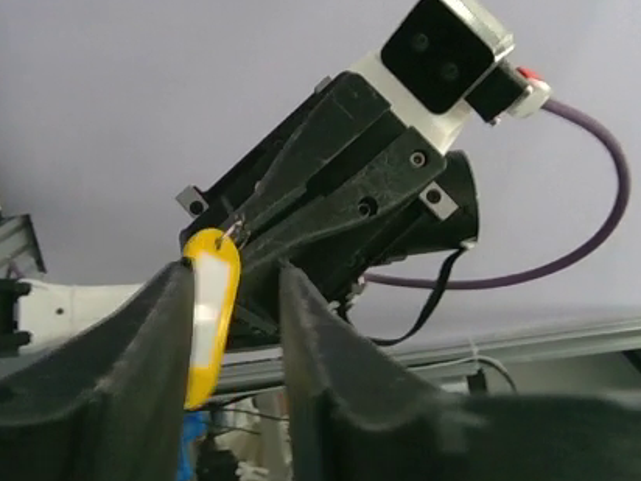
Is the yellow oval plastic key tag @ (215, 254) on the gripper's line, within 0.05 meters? yes
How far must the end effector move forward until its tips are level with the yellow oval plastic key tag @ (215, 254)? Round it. about 1 inch
